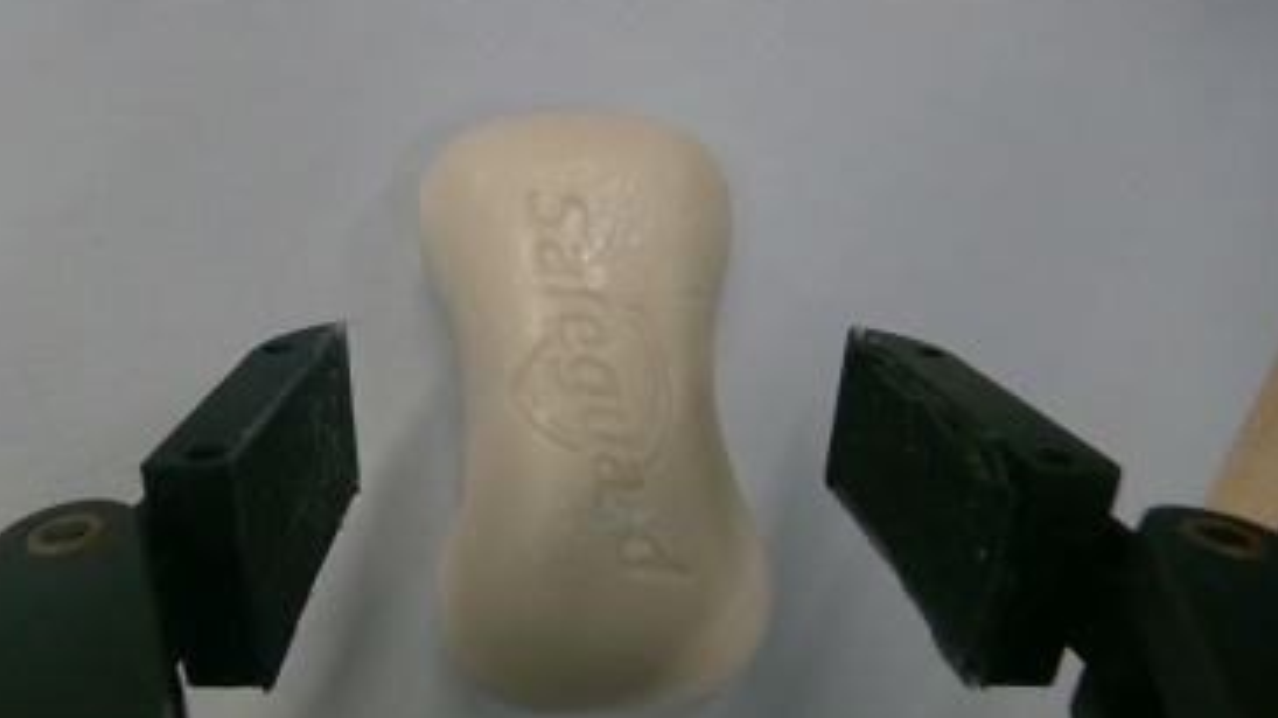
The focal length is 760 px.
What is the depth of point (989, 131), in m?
0.151
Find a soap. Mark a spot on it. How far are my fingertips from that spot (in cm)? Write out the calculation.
Where the fingertips would meet: pixel (580, 363), depth ≈ 10.8 cm
Soap: pixel (596, 411), depth ≈ 10.8 cm
Forward = object depth − fingertip depth = 10.8 − 10.8 = 0.0 cm
Right of the fingertips ≈ 0.2 cm
Down from the fingertips ≈ 0.7 cm
Straight-line distance = √(forward² + right² + down²) = √(0.0² + 0.2² + 0.7²) = 0.7 cm
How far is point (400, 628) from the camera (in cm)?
13.2
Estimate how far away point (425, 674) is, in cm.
13.1
